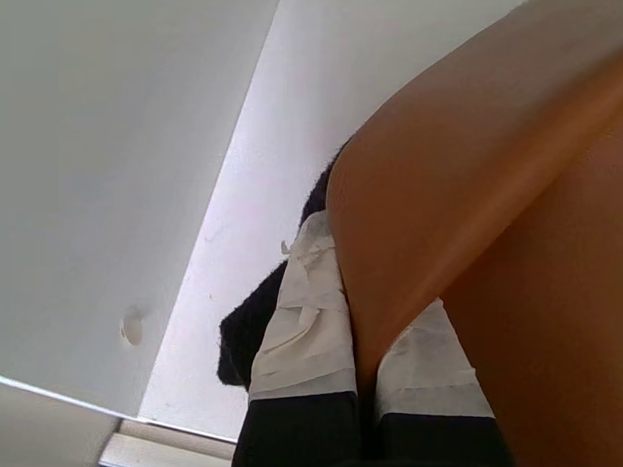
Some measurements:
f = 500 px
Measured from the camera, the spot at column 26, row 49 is 150 mm away.
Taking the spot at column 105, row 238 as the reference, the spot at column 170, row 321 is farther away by 85 mm.
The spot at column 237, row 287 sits 314 mm from the camera.
